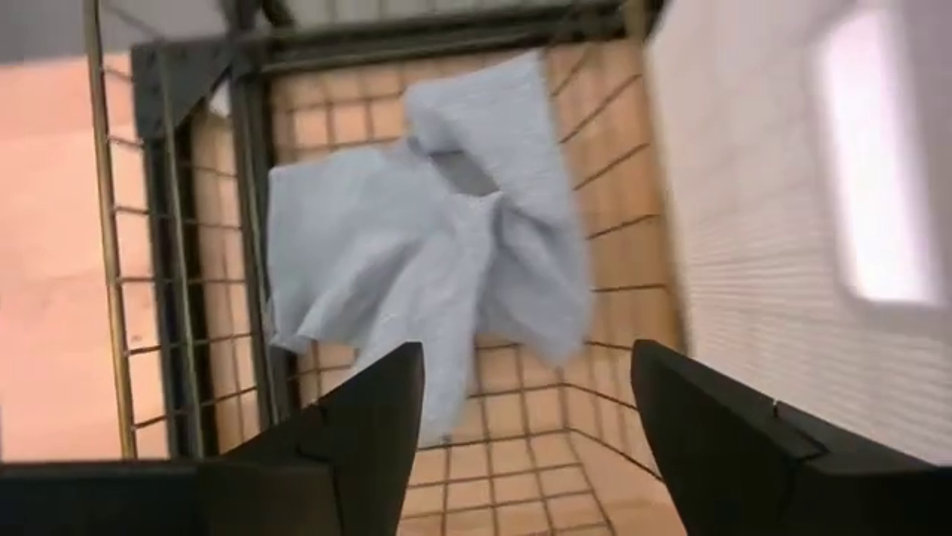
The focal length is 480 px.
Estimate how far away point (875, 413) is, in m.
0.143
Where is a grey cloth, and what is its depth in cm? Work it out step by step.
Location: (432, 237)
Opposite edges: (270, 299), (582, 223)
Size in the image = sqrt((582 - 270)^2 + (299 - 223)^2) = 321 px
Real size: about 18.7 cm
Depth = focal length * real size / size in the image = 480 * 18.7 / 321 = 28.0 cm
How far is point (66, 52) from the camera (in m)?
0.322
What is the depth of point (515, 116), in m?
0.287
